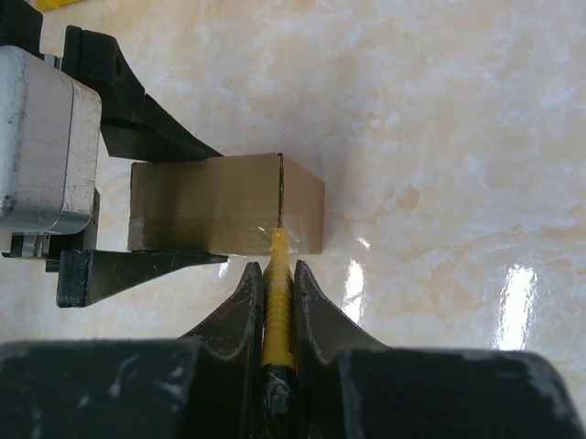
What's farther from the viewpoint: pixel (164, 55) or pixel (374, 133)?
pixel (164, 55)
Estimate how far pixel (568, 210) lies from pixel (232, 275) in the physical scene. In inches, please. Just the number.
10.5
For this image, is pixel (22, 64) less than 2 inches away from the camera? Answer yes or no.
no
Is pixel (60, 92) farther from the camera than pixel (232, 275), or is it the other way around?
pixel (232, 275)
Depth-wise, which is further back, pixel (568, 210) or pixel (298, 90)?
pixel (298, 90)
